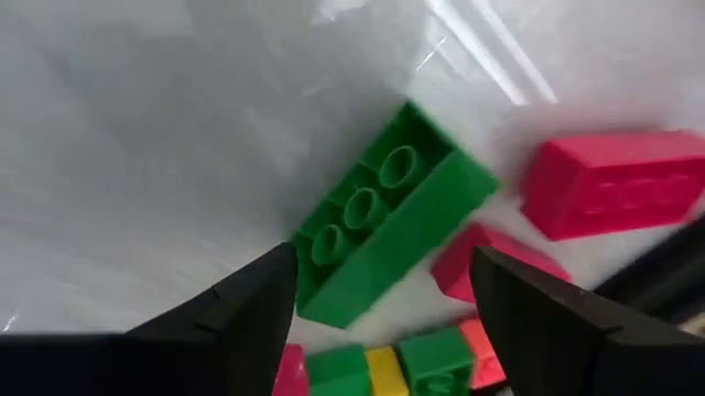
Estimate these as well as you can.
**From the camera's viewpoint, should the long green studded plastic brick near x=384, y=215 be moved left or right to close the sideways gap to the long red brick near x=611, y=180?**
right

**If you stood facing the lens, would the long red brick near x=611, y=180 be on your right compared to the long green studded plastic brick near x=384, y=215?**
no

